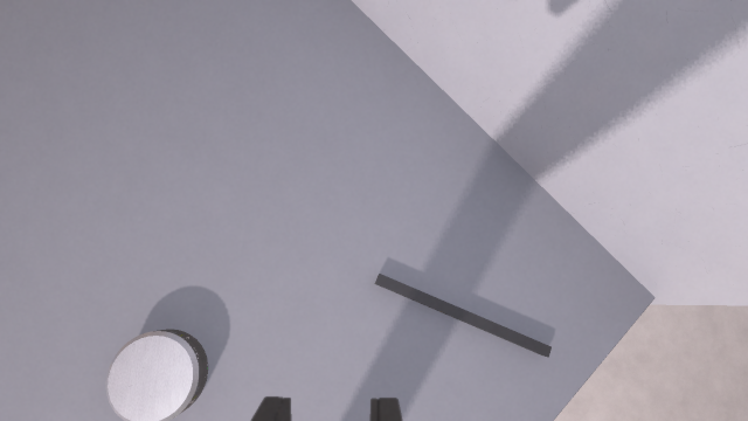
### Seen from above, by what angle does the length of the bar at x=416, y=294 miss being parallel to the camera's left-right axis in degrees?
23°.

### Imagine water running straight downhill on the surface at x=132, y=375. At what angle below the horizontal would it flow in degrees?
0°.

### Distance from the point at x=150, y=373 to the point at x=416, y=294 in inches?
10.7 inches.

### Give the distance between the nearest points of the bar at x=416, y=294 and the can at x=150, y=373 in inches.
7.5 inches.

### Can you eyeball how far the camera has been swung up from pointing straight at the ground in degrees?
14°.

